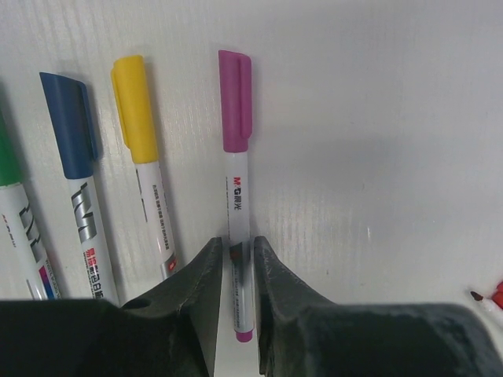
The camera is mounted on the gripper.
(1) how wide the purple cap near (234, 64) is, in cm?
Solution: 1.2 cm
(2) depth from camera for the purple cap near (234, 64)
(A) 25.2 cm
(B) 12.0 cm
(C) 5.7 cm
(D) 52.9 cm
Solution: (B)
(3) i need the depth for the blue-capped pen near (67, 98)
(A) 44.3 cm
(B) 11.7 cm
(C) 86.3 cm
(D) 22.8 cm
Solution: (B)
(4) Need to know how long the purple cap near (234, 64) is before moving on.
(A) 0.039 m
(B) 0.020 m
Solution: (A)
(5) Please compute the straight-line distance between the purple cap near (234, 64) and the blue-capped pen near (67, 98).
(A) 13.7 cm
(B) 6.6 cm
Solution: (B)
